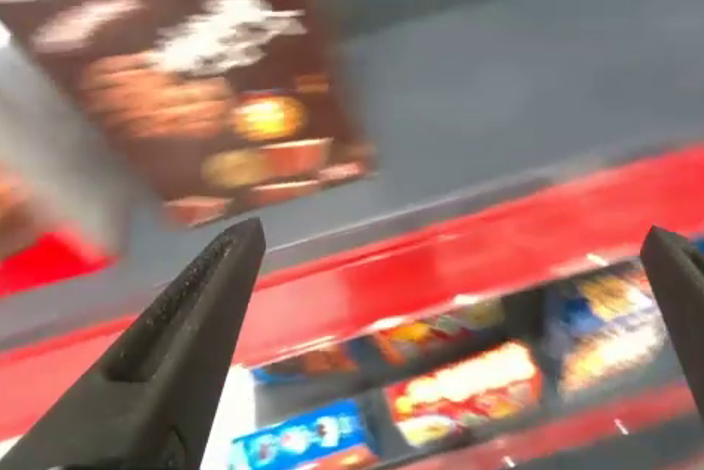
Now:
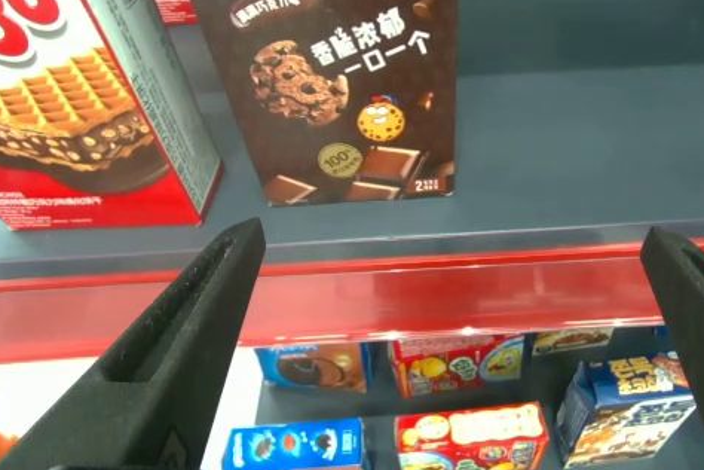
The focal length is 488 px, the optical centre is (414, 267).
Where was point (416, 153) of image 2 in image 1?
[321, 141]
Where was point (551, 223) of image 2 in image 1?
[486, 182]
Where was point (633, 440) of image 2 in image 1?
[623, 359]
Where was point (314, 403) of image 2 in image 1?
[307, 391]
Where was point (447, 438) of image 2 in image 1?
[441, 398]
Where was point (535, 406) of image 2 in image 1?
[521, 347]
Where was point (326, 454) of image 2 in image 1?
[324, 442]
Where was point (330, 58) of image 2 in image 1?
[196, 62]
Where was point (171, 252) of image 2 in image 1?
[92, 304]
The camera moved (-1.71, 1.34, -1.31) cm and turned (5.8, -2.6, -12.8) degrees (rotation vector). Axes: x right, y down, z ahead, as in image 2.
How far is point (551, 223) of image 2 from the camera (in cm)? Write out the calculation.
Same point in image 1: (486, 182)
Lens distortion: small
Without the rotation = (486, 182) rotated by (-5.8, 2.6, 12.8) degrees = (519, 252)
Disparity in x = 519 - 551 = -32 px
Pixels from centre = 519 - 414 = 105 px
Depth = (focal length * move right - pixels from centre * move ahead) / disparity = (488 * (-1.71) - 105 * (-1.31)) / (-32) = (-834.48 - (-137.55)) / (-32) = -696.93 / (-32) = 21.8 cm
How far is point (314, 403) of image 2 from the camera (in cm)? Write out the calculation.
Same point in image 1: (307, 391)
Lens distortion: small
Without the rotation = (307, 391) rotated by (-5.8, 2.6, 12.8) degrees = (296, 418)
Disparity in x = 296 - 314 = -18 px
Pixels from centre = 296 - 414 = -118 px
Depth = (focal length * move right - pixels from centre * move ahead) / disparity = (488 * (-1.71) - (-118) * (-1.31)) / (-18) = (-834.48 - 154.58) / (-18) = -989.06 / (-18) = 54.9 cm
